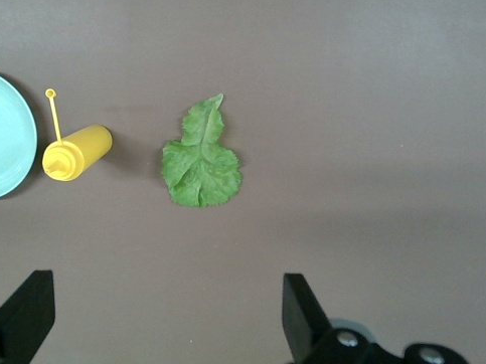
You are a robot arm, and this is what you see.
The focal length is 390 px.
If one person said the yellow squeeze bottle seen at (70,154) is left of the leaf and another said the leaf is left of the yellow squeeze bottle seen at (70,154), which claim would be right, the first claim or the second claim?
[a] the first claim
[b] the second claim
a
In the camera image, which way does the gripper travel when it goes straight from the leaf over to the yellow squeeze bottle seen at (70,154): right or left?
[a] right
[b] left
b
